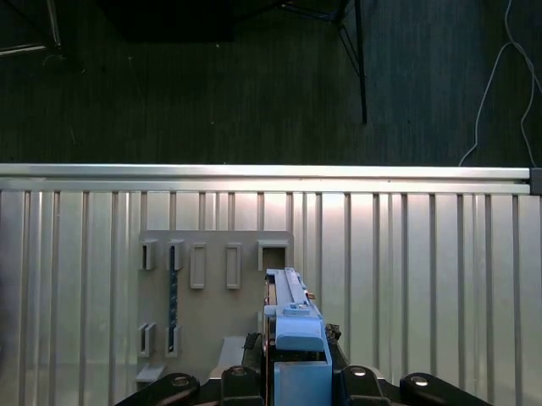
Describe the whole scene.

A grey plate with raised slots and holders sits on a ribbed, silvery metal surface, with a light blue and black gripper reaching in from the bottom edge. Beyond the metal surface is a dark floor with thin dark legs of some furniture and a pale cable on the right.

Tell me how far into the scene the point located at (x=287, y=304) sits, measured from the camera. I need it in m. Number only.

0.15

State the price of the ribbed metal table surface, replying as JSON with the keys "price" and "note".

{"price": null, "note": "The price can't be told from the photo."}

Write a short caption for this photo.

Robot gripper over a slotted grey plate

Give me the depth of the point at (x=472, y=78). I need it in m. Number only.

1.33

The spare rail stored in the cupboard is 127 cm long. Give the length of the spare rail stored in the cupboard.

The spare rail is 127 cm long.

